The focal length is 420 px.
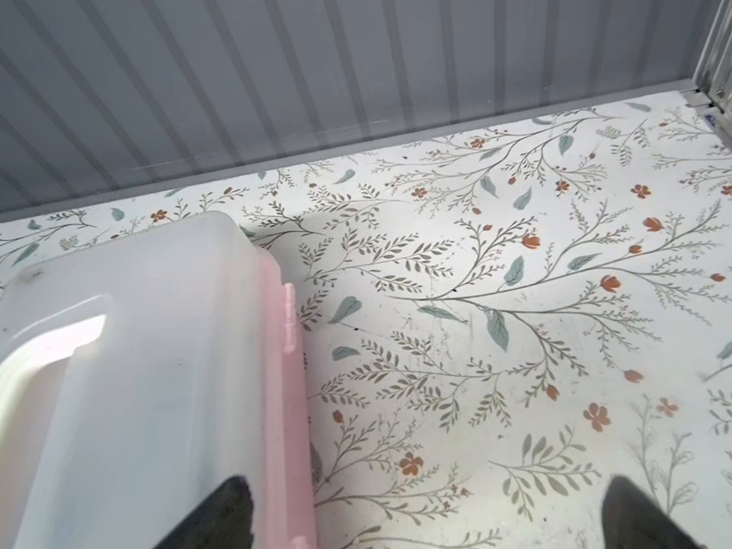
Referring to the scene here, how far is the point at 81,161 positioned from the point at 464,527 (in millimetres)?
591

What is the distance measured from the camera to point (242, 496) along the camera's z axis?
0.096 m

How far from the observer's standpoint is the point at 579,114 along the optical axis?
436mm

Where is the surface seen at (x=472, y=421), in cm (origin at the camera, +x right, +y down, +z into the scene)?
(7.6, 9.5, 28.3)

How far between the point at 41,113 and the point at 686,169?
27.27 inches

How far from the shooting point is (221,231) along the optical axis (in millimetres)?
275

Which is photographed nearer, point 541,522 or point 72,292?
point 541,522

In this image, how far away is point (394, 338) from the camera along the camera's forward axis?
0.338 m

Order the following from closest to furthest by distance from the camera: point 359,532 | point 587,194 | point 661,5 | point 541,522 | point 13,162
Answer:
point 541,522
point 359,532
point 587,194
point 661,5
point 13,162

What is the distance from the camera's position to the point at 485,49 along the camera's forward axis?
44.2cm

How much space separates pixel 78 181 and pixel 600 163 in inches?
25.18

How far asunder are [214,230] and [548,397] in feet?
0.800

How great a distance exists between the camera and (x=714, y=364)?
25.5 cm

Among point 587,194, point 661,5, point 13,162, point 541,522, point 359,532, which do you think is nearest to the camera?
point 541,522

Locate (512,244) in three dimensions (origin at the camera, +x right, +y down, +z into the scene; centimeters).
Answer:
(13.4, -2.5, 35.9)

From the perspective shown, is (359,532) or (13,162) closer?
(359,532)

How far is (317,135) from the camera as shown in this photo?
535 mm

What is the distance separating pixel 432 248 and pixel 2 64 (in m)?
0.477

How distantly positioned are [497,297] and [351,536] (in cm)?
19.1

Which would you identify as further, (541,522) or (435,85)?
(435,85)

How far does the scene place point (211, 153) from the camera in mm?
559

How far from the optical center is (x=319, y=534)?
271mm

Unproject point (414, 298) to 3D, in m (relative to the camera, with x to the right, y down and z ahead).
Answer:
(0.044, 0.019, 0.354)
